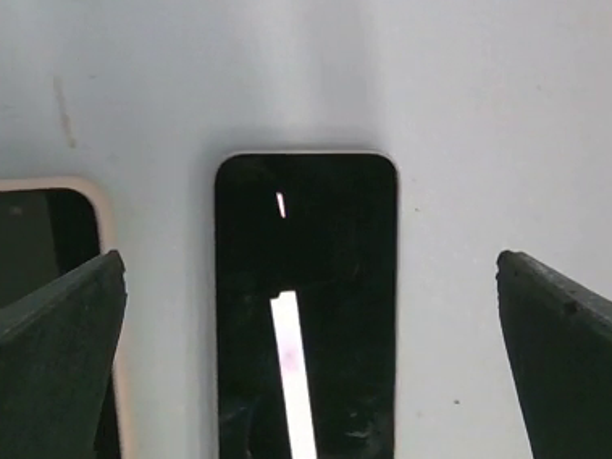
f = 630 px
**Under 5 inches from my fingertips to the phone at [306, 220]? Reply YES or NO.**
YES

